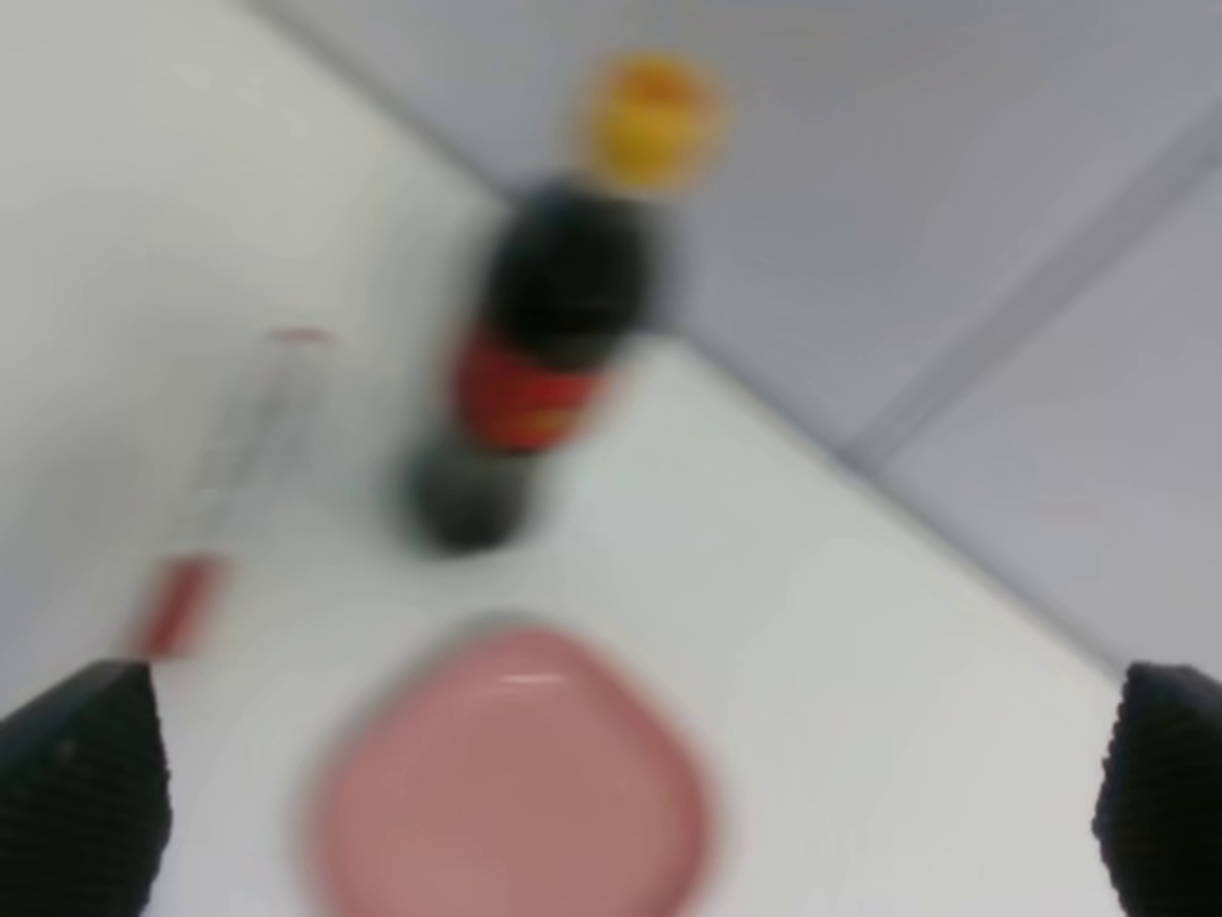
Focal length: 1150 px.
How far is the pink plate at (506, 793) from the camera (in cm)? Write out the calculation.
Physical size ≈ 13.9 cm
Edge pixels: (331, 772), (697, 772)
Size in pixels = 697 − 331 = 366 px
Distance from the camera = focal length × physical size / size in pixels = 1150 × 13.9 / 366 = 43.7 cm
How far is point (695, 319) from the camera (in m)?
0.536
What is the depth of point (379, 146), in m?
0.556
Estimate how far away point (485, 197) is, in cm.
56.2
